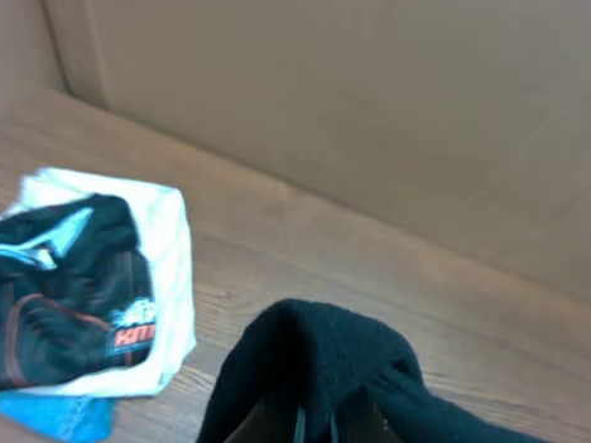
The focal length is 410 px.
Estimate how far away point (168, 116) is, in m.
0.741
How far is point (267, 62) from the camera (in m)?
0.600
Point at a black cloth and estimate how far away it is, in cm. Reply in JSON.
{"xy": [57, 287], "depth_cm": 45.2}
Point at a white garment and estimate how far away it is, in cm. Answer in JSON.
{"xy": [57, 186], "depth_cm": 56.2}
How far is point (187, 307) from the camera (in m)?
0.562
